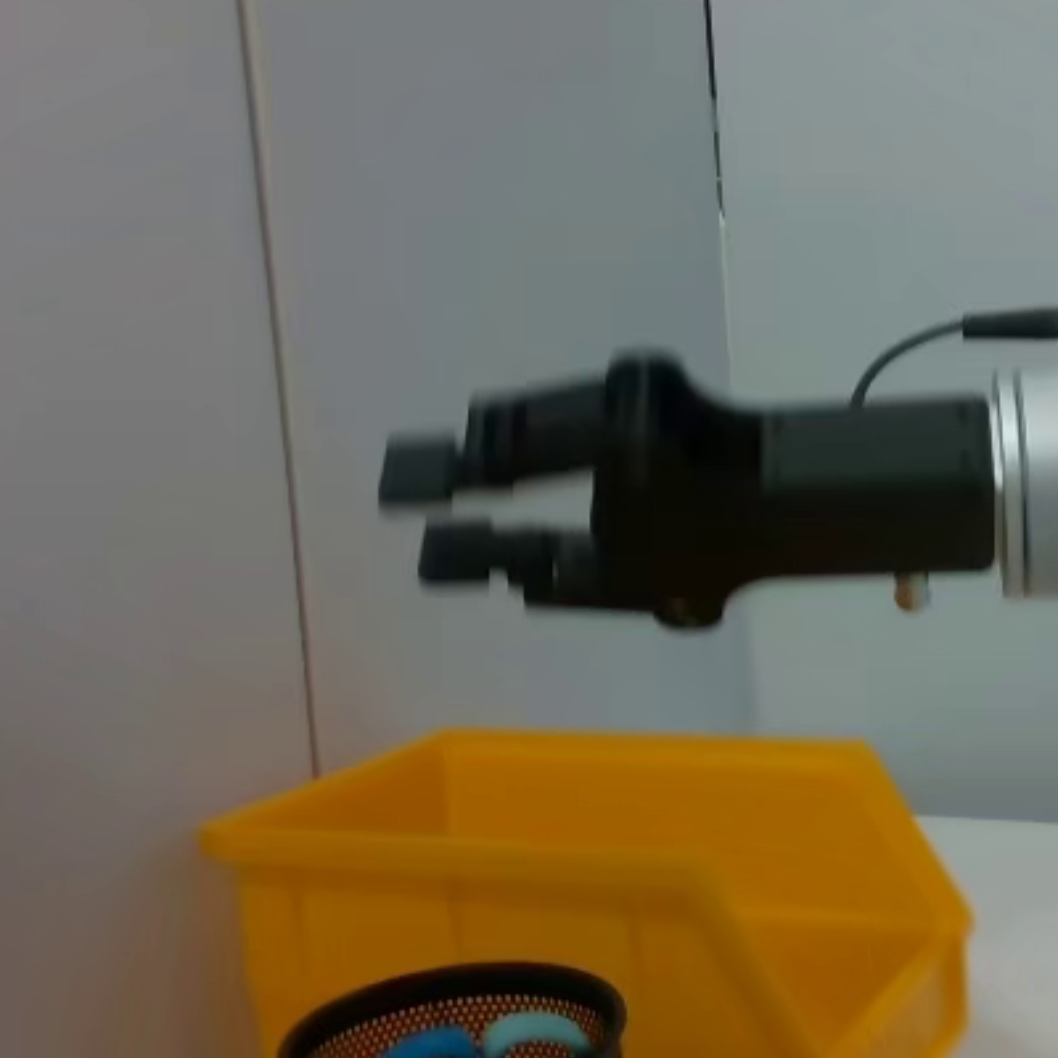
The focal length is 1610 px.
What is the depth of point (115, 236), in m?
0.53
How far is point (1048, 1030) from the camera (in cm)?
61.1
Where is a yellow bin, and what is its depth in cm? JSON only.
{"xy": [644, 897], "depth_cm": 46.0}
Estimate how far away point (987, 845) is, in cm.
84.4
